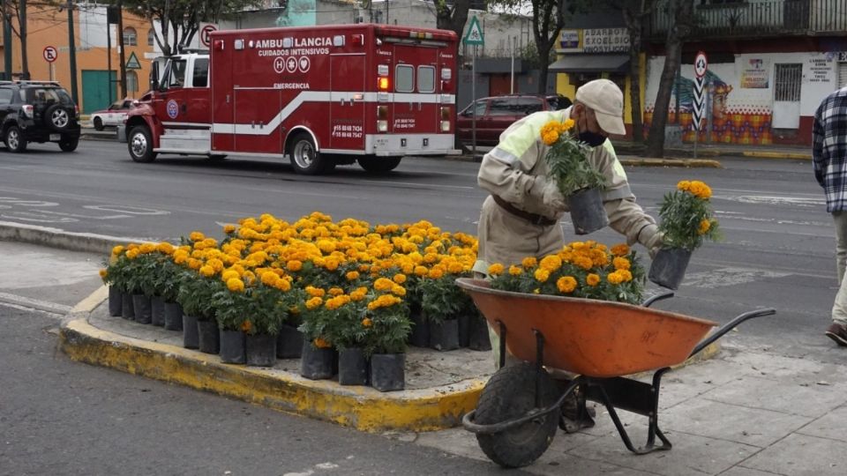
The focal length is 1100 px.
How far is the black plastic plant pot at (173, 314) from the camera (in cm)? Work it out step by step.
Endpoints: (173, 302), (173, 330)
Real span ~ 17.4 cm
Span in the image = 330 - 302 = 28 px
Distance from the camera = focal length * real span / span in the image = 1100 * 17.4 / 28 = 683.6 cm
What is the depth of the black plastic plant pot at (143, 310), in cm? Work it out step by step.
Endpoints: (141, 294), (143, 324)
Real span ~ 19.0 cm
Span in the image = sqrt((143 - 141)**2 + (324 - 294)**2) = 30 px
Distance from the camera = focal length * real span / span in the image = 1100 * 19.0 / 30 = 696.7 cm
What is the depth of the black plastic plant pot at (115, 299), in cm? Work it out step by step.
Endpoints: (115, 285), (114, 317)
Real span ~ 20.4 cm
Span in the image = sqrt((115 - 114)**2 + (317 - 285)**2) = 32 px
Distance from the camera = focal length * real span / span in the image = 1100 * 20.4 / 32 = 701.2 cm
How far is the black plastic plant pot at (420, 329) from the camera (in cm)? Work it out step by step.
Endpoints: (420, 310), (418, 347)
Real span ~ 21.3 cm
Span in the image = sqrt((420 - 418)**2 + (347 - 310)**2) = 37 px
Distance from the camera = focal length * real span / span in the image = 1100 * 21.3 / 37 = 633.2 cm
